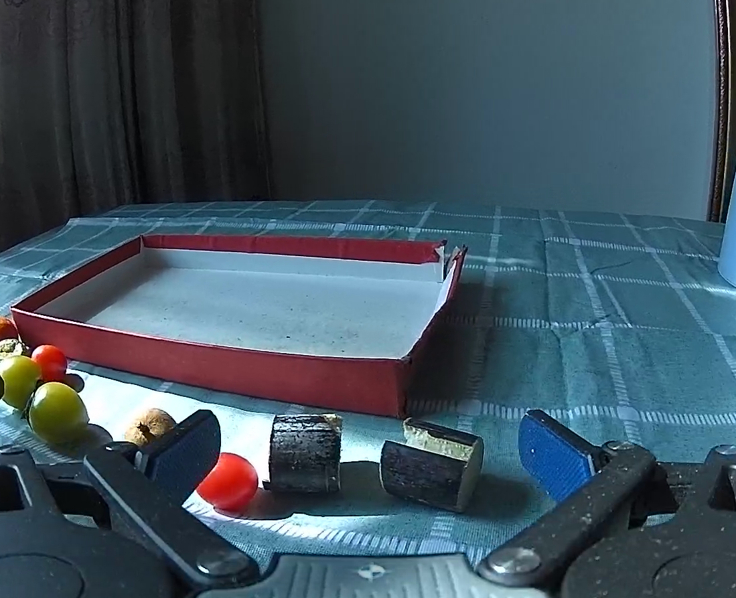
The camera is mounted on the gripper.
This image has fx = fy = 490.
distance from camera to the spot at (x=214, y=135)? 129.7 centimeters, roughly.
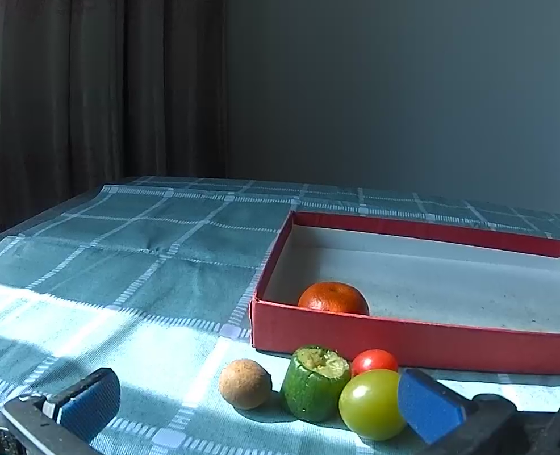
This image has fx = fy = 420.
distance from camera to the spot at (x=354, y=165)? 129.8 centimeters, roughly.
